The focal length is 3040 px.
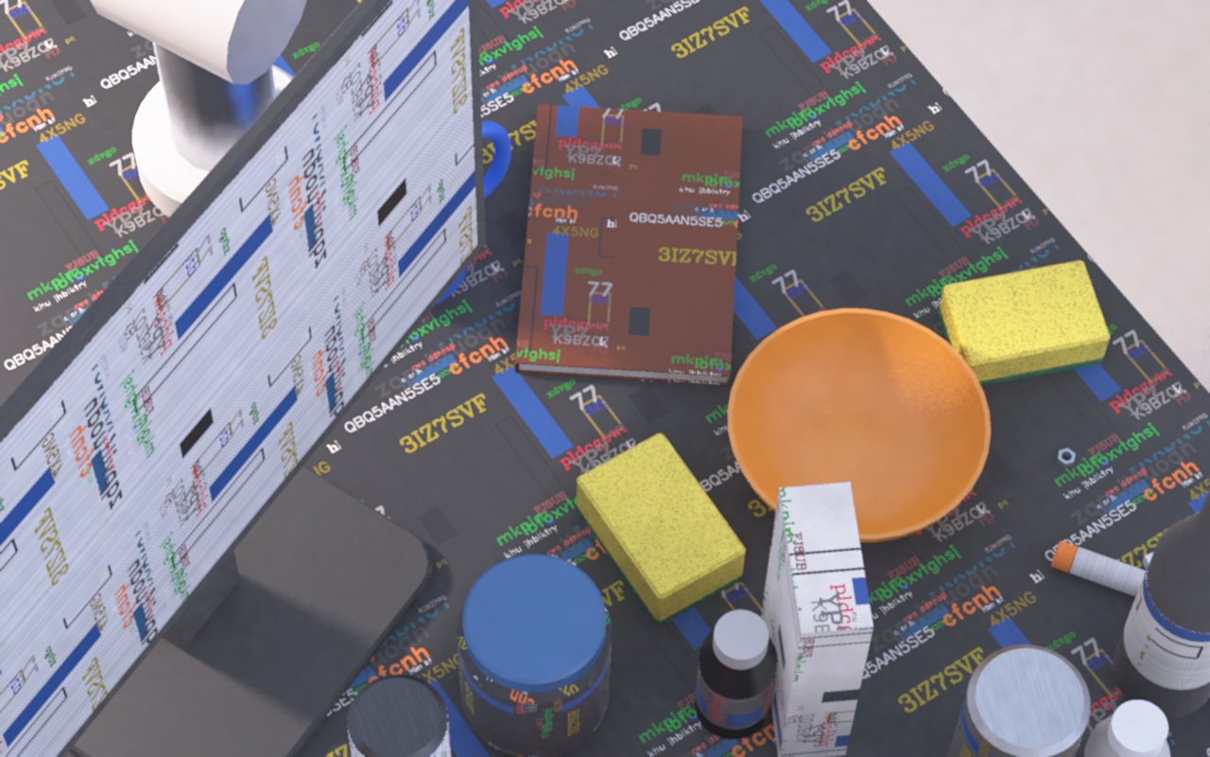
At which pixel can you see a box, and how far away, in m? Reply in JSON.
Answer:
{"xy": [816, 619], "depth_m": 1.587}

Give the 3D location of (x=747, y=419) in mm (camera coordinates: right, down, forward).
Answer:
(85, 25, 1813)

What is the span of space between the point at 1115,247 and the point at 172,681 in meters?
1.47

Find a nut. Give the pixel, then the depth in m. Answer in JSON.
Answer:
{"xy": [1068, 454], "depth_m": 1.833}

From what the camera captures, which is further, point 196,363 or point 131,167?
point 131,167

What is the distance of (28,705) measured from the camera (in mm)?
1567

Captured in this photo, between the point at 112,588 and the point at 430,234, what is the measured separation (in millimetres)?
284

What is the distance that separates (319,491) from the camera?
1.80 meters

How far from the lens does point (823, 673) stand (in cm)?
163.1

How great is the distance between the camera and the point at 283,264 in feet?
5.12

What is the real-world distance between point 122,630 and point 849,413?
47.4 centimetres

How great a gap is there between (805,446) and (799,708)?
214 mm

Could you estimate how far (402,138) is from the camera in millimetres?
1613

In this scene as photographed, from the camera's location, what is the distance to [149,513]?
1.58m

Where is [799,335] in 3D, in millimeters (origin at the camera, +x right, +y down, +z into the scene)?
(117, -26, 1829)

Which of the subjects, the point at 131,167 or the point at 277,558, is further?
the point at 131,167

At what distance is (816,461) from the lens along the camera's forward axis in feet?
5.99

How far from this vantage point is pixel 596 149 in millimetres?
1925

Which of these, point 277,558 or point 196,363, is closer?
point 196,363
